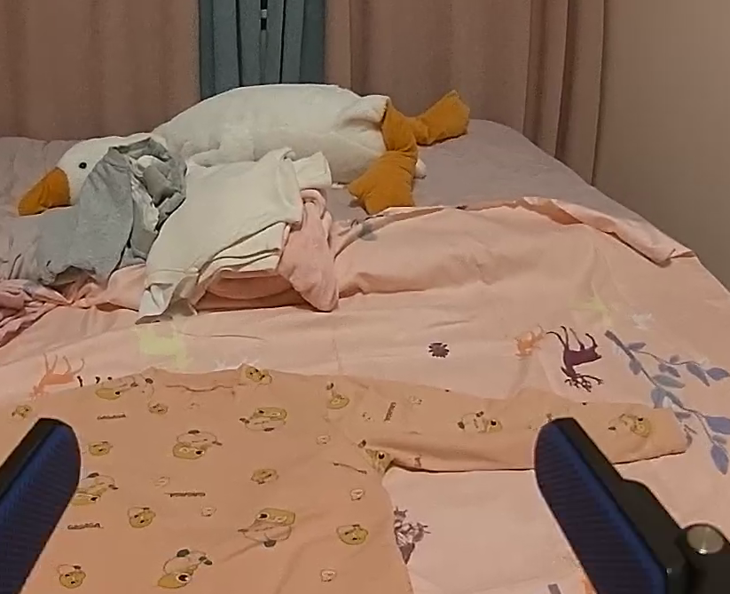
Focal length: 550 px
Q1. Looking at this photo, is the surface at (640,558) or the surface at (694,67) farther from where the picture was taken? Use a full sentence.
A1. Of the surface at (640,558) and the surface at (694,67), the more remote from the camera is the surface at (694,67).

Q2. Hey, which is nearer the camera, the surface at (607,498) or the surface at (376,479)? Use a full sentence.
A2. Checking the surface at (607,498) against the surface at (376,479), the one with less depth is the surface at (607,498).

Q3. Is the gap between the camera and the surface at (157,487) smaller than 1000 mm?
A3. yes

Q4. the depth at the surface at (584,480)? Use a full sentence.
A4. The photo places the surface at (584,480) at a depth of 95 mm.

